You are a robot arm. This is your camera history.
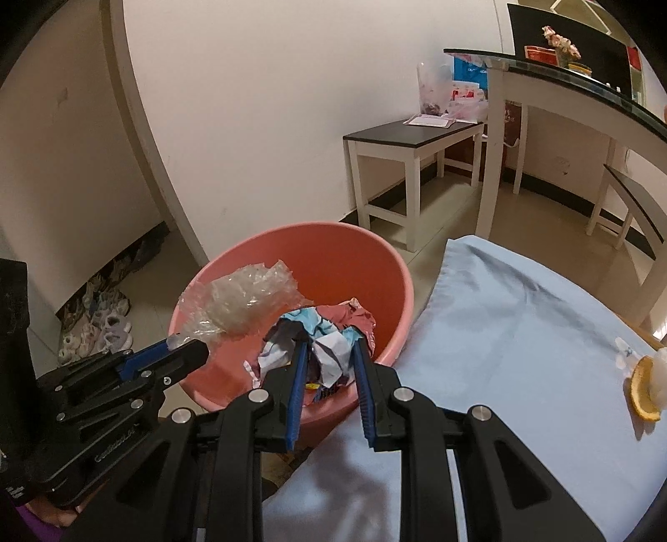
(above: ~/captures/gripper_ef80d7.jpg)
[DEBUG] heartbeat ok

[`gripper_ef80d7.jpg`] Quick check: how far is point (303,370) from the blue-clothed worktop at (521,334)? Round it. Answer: 19 cm
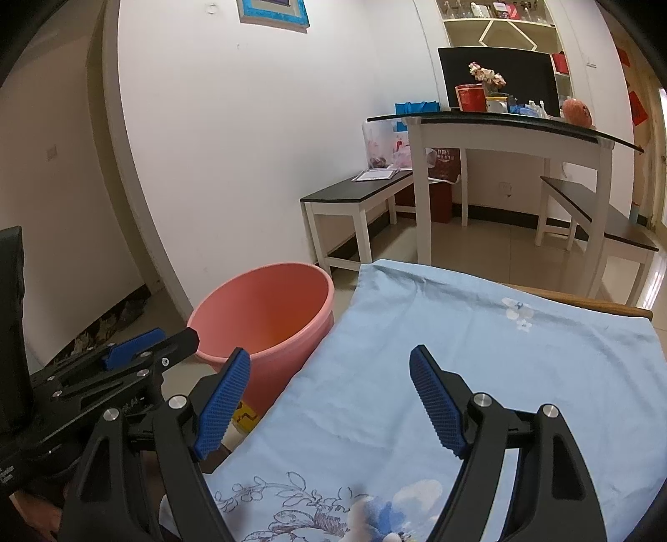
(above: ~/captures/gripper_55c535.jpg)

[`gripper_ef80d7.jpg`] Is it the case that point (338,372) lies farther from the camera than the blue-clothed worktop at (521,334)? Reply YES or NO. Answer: NO
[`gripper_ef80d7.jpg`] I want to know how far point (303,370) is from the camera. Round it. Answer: 10 cm
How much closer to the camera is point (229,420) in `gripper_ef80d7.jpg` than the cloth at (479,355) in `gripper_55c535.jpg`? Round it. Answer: 18 cm
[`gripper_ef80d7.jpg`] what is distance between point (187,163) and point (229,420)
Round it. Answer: 68 cm
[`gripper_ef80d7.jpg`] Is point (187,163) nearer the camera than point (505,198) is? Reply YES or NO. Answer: YES
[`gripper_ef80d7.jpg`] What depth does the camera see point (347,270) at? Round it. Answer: 29 cm
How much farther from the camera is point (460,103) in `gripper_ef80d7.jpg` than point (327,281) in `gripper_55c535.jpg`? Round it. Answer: 65 cm
